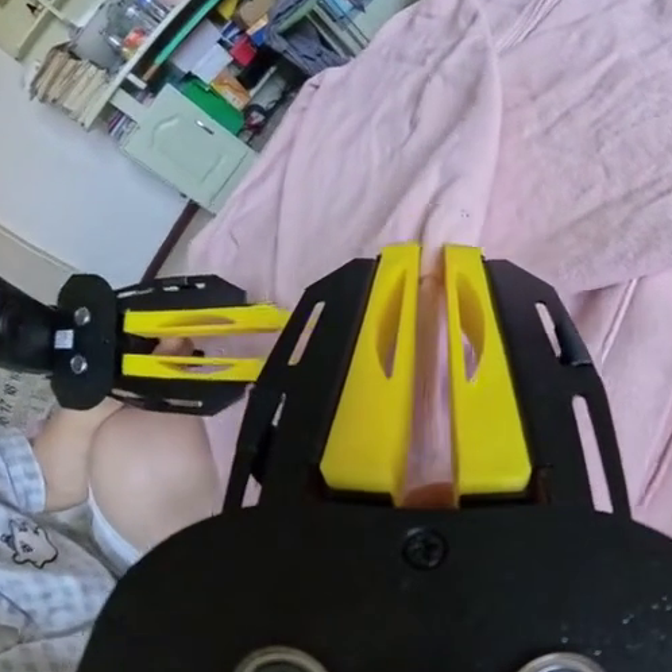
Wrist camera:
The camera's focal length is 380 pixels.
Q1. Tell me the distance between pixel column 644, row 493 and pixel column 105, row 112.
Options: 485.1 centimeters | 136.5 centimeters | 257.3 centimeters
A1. 257.3 centimeters

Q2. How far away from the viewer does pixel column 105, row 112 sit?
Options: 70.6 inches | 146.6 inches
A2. 70.6 inches

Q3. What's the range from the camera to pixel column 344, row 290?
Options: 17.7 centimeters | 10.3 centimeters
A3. 10.3 centimeters

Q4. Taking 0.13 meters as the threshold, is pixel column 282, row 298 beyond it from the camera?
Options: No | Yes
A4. Yes

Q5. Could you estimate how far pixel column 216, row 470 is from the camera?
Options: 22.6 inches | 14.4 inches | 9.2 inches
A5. 14.4 inches

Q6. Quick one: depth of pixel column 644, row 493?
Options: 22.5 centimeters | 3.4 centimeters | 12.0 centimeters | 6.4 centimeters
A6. 12.0 centimeters

